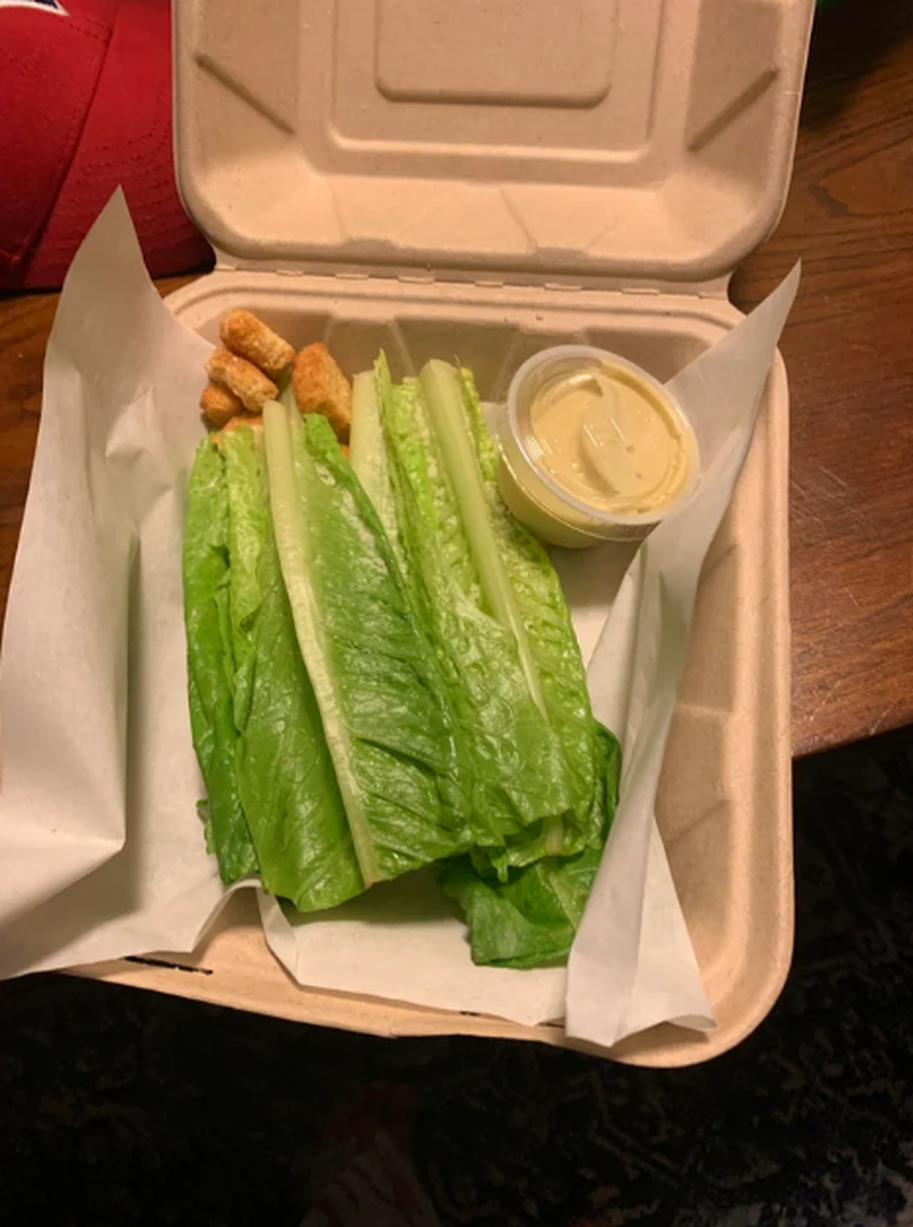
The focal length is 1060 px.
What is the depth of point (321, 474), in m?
0.37
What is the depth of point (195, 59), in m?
0.35
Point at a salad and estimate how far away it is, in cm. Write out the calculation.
Pixel: (383, 652)
Edge pixels: (242, 311), (501, 964)
Size in the image = √((501 - 242)² + (964 - 311)²) = 702 px
Physical size ≈ 22.3 cm
Depth = focal length · physical size / size in the image = 1060 · 22.3 / 702 = 33.7 cm
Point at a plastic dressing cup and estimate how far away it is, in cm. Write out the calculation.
Pixel: (593, 448)
Edge pixels: (515, 375), (666, 517)
Size in the image = √((666 - 515)² + (517 - 375)²) = 207 px
Physical size ≈ 7.2 cm
Depth = focal length · physical size / size in the image = 1060 · 7.2 / 207 = 36.9 cm
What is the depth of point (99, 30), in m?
0.42
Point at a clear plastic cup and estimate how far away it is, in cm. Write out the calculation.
Pixel: (544, 483)
Edge pixels: (574, 346), (586, 546)
Size in the image = √((586 - 574)² + (546 - 346)²) = 200 px
Physical size ≈ 7.0 cm
Depth = focal length · physical size / size in the image = 1060 · 7.0 / 200 = 37.1 cm
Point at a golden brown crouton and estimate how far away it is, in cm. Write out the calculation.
Pixel: (322, 389)
Edge pixels: (305, 350), (348, 440)
Size in the image = √((348 - 305)² + (440 - 350)²) = 100 px
Physical size ≈ 3.5 cm
Depth = focal length · physical size / size in the image = 1060 · 3.5 / 100 = 37.1 cm
